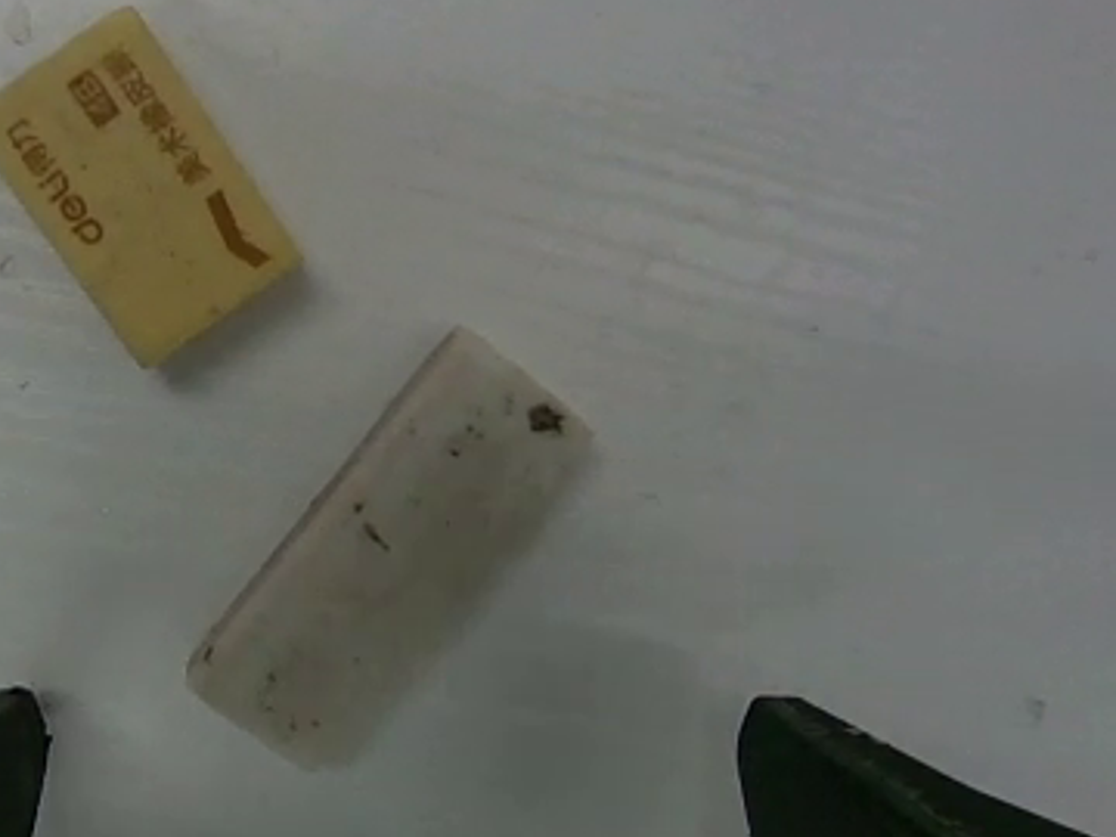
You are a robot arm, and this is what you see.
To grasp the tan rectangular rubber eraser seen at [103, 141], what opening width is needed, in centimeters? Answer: 2.1 centimeters
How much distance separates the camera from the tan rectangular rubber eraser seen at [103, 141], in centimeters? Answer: 12.9 centimeters
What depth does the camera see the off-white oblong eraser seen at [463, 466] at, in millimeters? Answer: 144 millimeters
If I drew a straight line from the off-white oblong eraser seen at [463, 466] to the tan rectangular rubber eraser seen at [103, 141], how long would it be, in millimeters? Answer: 54 millimeters
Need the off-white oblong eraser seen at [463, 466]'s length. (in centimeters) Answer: 5.4 centimeters
